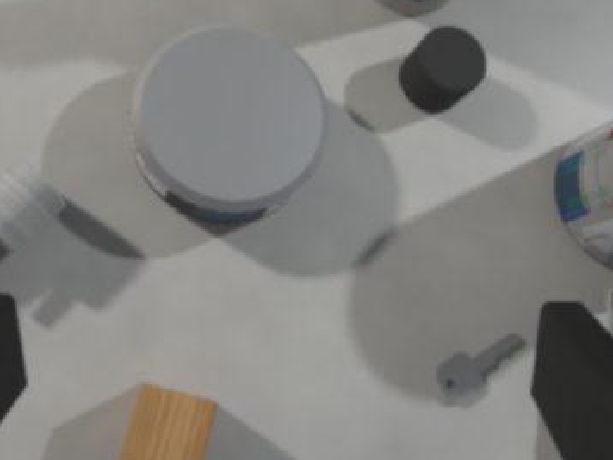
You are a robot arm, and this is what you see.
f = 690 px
how about the key at (469,369), is it farther than 0.7 metres from the camera
A. No
B. Yes
A
What's the as-the-crow-flies distance from pixel (181,293) to the charger at (7,214)?
A. 0.119 metres
B. 0.080 metres
B
Please compare pixel (28,78) and the cube at (167,433) and say which is nearer to the camera.
A. the cube at (167,433)
B. pixel (28,78)
A
How far is pixel (503,364) from me, looking through this camera?
A. 0.209 metres
B. 0.131 metres
C. 0.332 metres
C
What's the distance to pixel (224,336) from the camera position?
A. 0.740 metres
B. 0.475 metres
C. 0.196 metres
D. 0.305 metres
D
How far is pixel (28,78) to the cube at (167,433)?
A. 0.779 metres
B. 0.167 metres
C. 0.077 metres
D. 0.361 metres
B
Where along the depth axis is the charger at (7,214), counting from the camera?
A. 0.432 metres
B. 0.261 metres
B
I'd like the distance from the camera to the cylinder at (443,69).
A. 0.519 metres
B. 0.199 metres
C. 0.321 metres
D. 0.837 metres
C
